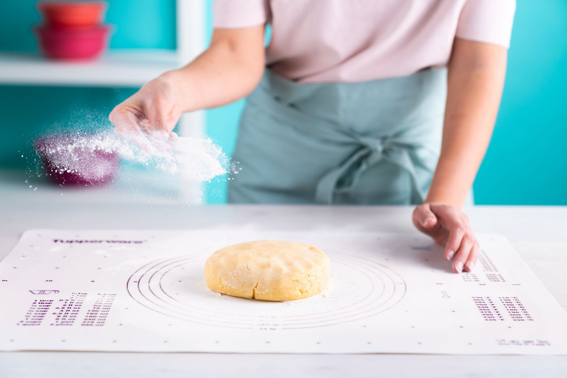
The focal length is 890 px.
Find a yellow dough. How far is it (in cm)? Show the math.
Location: (268, 271)
Edge pixels: (205, 271), (329, 270)
Span in pixels = √((329 - 205)² + (271 - 270)²) = 124 px
Real span ≈ 14.0 cm
Distance from the camera = focal length × real span / span in pixels = 890 × 14.0 / 124 = 100.5 cm
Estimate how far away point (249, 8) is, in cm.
136.0
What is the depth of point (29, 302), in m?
0.957
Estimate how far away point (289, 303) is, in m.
0.981
